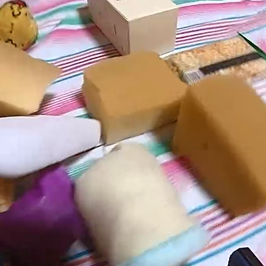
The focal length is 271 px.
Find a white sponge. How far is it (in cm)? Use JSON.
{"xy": [15, 147], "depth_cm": 11.2}
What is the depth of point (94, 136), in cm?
16.5
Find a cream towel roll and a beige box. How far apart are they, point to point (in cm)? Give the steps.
Cream towel roll: pixel (134, 209), depth ≈ 12.0 cm
Beige box: pixel (129, 11), depth ≈ 18.3 cm
Gap across the image ≈ 14.0 cm
Depth gap = 18.3 − 12.0 = 6.3 cm
Distance = √(gap across the image² + depth gap²) = √(14.0² + 6.3²) = 15.4 cm
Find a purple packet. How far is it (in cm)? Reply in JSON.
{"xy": [37, 222], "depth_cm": 13.1}
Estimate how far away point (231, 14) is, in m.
0.250
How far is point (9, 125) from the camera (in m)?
0.115
